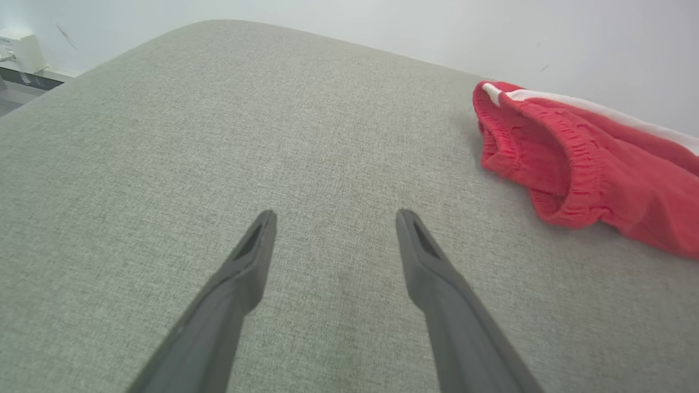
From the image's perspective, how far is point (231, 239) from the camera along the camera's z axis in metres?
0.16

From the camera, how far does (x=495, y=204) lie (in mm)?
208

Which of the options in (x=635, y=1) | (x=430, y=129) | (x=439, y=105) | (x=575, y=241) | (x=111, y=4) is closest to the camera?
(x=575, y=241)

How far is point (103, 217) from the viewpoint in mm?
159

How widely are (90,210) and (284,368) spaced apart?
0.14 metres

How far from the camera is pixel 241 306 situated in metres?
0.08

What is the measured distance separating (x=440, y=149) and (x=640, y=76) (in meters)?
0.58

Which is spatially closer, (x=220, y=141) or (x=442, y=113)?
(x=220, y=141)

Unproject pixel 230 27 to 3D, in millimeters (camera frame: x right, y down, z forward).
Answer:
(-160, -227, 394)

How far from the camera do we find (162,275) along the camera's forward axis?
14.5 centimetres

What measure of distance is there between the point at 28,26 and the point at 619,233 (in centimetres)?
112.7

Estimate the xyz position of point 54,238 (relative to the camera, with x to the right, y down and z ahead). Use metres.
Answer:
(-0.161, 0.023, 0.147)

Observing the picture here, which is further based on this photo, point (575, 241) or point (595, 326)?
point (575, 241)

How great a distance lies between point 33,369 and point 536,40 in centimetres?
72.8

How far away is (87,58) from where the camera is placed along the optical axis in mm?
669

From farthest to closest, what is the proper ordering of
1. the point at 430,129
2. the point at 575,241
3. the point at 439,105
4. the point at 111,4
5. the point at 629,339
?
the point at 111,4
the point at 439,105
the point at 430,129
the point at 575,241
the point at 629,339

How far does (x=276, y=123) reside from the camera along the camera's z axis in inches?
9.08

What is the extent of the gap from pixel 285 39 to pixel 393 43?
0.28 meters

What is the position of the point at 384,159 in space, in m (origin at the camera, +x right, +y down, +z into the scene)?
(0.026, -0.027, 0.221)

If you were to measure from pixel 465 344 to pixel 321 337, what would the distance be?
9.4 centimetres

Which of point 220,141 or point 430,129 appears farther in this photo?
point 430,129

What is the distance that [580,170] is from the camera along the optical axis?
17.7 centimetres

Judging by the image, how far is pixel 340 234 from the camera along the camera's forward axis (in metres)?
0.17
